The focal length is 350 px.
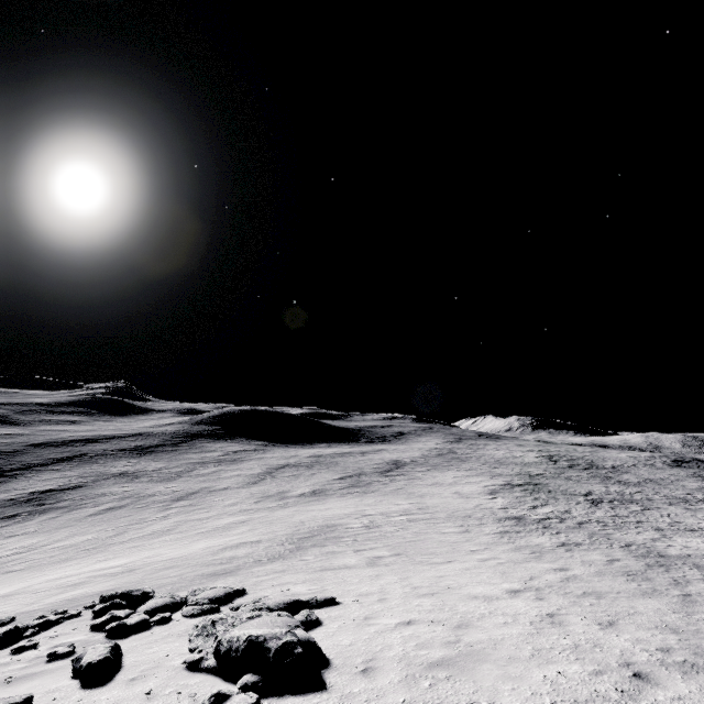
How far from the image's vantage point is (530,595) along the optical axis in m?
9.44

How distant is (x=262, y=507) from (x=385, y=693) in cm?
3122

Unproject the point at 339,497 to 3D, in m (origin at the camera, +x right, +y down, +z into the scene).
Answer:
(-1.27, 14.67, 35.44)

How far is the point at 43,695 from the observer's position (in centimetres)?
607

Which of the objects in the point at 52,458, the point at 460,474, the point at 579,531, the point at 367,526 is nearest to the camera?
the point at 579,531

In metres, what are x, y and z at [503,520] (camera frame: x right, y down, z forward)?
(10.04, 11.21, 23.36)

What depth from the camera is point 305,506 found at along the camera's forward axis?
3231 cm

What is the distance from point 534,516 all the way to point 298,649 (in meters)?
24.3

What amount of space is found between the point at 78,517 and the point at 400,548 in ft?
127

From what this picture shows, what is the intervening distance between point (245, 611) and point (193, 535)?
2033 cm

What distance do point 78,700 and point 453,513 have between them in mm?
24839

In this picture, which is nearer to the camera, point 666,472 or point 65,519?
point 65,519

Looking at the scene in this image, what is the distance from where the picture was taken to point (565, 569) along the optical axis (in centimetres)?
1206

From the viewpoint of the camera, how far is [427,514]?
86.4 ft

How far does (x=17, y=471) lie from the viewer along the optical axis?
58844mm

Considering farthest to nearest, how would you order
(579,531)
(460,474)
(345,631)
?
(460,474), (579,531), (345,631)

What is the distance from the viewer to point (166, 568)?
56.3ft

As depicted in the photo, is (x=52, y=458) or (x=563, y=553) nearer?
(x=563, y=553)

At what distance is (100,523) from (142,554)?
17889 mm

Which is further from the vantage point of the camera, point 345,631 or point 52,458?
point 52,458

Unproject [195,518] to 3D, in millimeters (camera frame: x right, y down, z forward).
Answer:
(-14034, 14921, 31516)

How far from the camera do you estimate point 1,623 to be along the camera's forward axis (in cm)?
1138

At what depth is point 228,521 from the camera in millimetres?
28828
